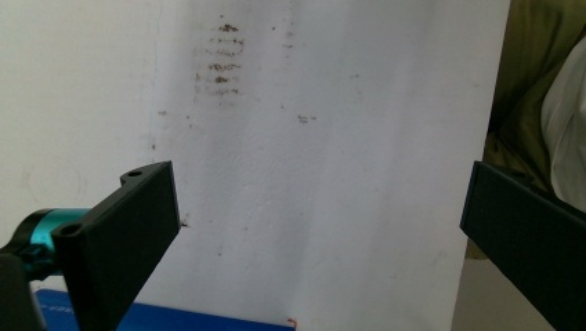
* **depth reading for pixel column 328, row 87:** 10 inches
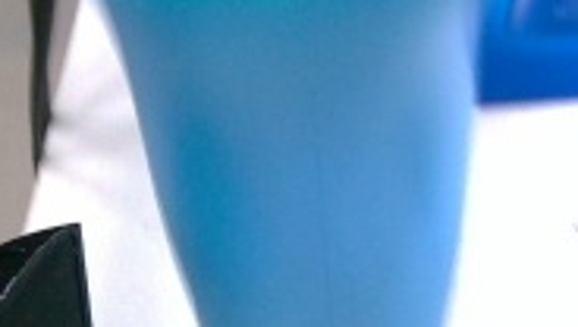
* **depth reading for pixel column 504, row 196:** 13 inches
